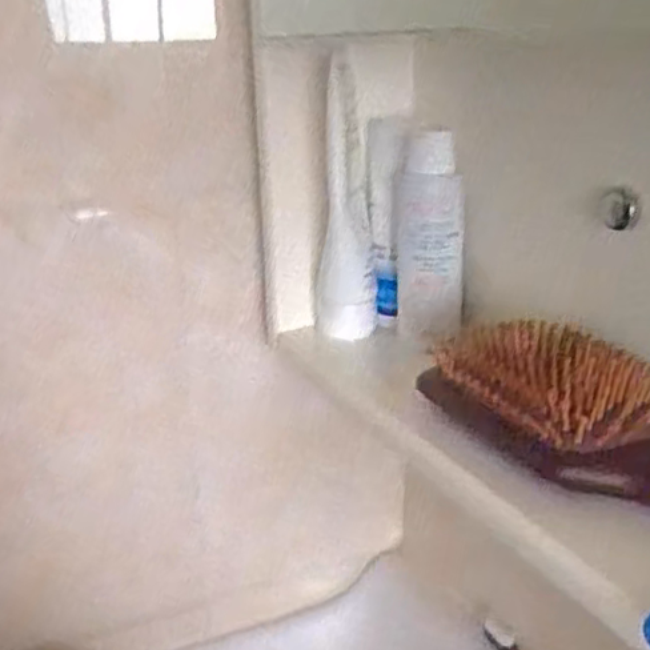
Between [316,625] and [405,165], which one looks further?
[316,625]

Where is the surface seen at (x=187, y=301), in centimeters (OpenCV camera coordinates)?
(-8.8, -1.5, 53.3)

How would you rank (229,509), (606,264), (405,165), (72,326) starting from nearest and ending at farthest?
(606,264)
(405,165)
(72,326)
(229,509)

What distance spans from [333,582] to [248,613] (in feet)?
0.226

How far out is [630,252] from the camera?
38.0 centimetres

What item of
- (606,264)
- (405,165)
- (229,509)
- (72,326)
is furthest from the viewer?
(229,509)

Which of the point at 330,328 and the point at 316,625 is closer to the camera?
the point at 330,328

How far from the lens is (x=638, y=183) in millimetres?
348

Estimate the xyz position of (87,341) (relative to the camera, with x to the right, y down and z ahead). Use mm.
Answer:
(-145, 10, 511)

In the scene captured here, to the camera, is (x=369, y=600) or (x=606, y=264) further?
(x=369, y=600)

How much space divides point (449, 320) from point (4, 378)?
0.855ft

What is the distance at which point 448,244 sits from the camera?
17.17 inches

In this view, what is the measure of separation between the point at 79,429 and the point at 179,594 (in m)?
0.145

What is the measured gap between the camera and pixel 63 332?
1.647 ft

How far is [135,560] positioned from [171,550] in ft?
0.081

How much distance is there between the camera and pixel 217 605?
59.8 cm

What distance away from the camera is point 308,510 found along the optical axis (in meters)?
0.613

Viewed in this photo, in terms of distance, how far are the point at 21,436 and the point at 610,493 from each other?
0.344 meters

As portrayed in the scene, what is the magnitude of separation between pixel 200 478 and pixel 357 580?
15.8 centimetres

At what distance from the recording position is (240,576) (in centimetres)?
60.1

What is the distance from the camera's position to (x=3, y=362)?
48.8 cm

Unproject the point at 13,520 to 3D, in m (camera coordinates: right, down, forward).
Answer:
(-0.193, 0.121, 0.519)

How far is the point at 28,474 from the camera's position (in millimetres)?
514
